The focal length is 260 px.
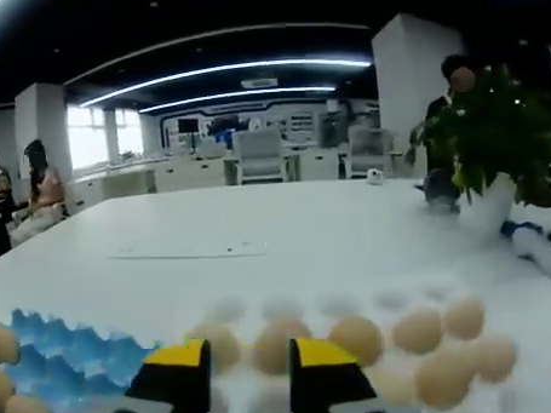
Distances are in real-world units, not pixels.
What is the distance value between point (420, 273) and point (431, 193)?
14.65 inches

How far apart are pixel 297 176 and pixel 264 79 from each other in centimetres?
385.7

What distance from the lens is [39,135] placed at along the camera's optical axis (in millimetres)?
2543

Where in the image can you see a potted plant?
(489, 135)

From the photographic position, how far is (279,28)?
10.435 feet

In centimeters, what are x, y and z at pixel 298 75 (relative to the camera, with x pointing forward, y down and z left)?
(559.2, -317.7, -61.6)

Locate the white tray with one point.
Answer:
[334, 308]

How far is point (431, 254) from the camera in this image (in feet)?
1.117

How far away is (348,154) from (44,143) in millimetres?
4369

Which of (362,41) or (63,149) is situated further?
(362,41)

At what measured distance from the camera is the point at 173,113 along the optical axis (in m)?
5.750

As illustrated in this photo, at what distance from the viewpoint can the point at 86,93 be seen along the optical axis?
3.950 metres

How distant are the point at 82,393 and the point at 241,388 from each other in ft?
0.416

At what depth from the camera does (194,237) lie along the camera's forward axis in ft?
1.547

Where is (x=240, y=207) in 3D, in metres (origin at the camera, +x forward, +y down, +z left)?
(0.662, 0.003, 0.092)

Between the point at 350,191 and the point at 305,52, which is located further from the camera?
the point at 305,52

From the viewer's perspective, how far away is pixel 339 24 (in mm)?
3012

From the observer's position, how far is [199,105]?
19.084 feet

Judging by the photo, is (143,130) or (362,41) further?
(143,130)

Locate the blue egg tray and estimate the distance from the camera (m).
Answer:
(72, 361), 0.125 m
